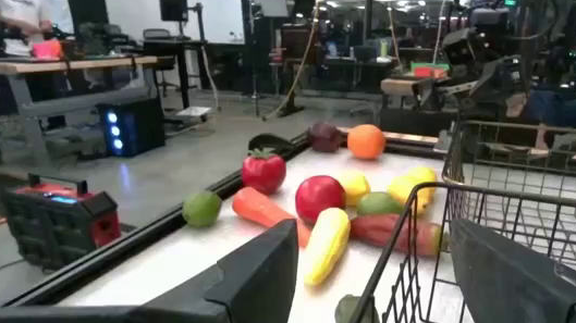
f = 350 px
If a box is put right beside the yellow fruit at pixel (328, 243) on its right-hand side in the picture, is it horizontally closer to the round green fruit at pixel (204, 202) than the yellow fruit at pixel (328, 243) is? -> no
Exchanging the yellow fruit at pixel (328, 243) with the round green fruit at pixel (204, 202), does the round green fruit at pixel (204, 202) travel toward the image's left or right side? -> right
